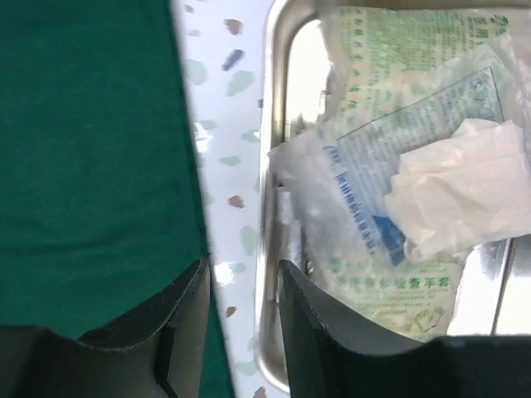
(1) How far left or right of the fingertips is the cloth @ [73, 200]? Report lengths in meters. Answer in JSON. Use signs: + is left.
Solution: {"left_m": 0.132}
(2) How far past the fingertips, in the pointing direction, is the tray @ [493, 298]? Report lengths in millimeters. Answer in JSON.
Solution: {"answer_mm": 28}
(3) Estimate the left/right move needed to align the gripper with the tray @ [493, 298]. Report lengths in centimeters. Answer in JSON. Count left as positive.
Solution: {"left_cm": -16.1}
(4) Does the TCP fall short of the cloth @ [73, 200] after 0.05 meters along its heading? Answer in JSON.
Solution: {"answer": true}
